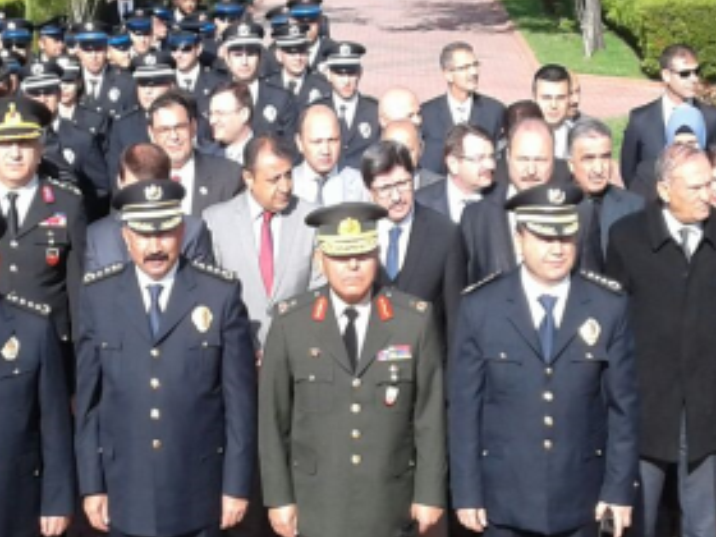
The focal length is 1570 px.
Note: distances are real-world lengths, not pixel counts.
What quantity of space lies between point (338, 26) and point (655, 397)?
21.7 metres

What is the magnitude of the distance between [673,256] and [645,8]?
15869 millimetres

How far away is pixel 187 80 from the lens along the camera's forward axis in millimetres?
11801

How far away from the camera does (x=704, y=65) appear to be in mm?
20183

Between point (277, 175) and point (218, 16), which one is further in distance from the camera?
point (218, 16)

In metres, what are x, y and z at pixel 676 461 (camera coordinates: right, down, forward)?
(1.40, 0.86, 7.04)

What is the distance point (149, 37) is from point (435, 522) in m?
8.41

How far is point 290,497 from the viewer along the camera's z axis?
587 cm

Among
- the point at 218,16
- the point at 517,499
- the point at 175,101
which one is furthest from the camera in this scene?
the point at 218,16

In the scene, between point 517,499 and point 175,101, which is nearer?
point 517,499

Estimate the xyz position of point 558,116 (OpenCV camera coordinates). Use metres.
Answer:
(1.13, -0.86, 8.96)

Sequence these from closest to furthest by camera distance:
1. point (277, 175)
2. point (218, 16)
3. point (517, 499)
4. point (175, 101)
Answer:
point (517, 499) → point (277, 175) → point (175, 101) → point (218, 16)

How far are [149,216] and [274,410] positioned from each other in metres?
0.86

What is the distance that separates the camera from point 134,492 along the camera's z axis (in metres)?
5.82

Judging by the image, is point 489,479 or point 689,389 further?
point 689,389

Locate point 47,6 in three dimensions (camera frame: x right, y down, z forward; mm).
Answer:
(-4860, -4097, 24361)

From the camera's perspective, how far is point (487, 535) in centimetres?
588

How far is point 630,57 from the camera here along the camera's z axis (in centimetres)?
2415

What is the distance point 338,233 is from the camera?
5.57 meters

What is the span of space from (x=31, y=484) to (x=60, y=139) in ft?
15.2

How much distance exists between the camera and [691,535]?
23.3ft

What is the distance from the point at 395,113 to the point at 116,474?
336 centimetres

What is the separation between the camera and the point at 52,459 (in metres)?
5.89
